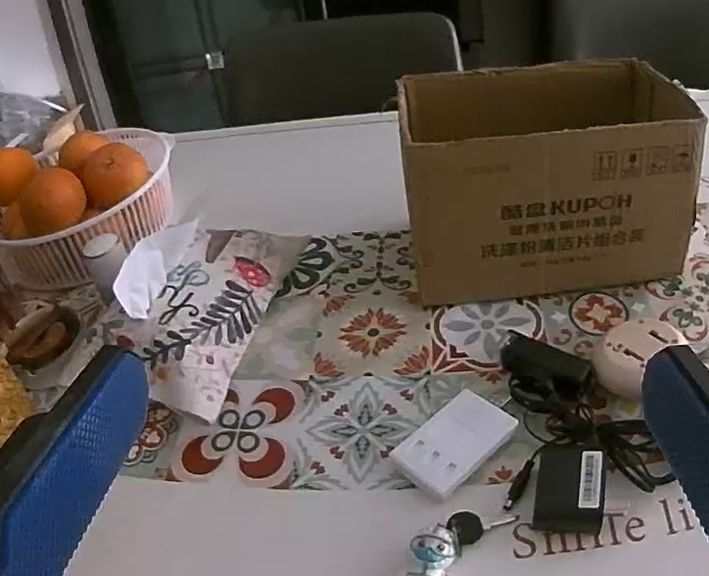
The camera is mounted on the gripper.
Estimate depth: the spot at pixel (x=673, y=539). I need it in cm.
30.5
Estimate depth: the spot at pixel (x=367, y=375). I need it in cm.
45.6
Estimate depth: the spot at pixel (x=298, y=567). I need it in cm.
34.4
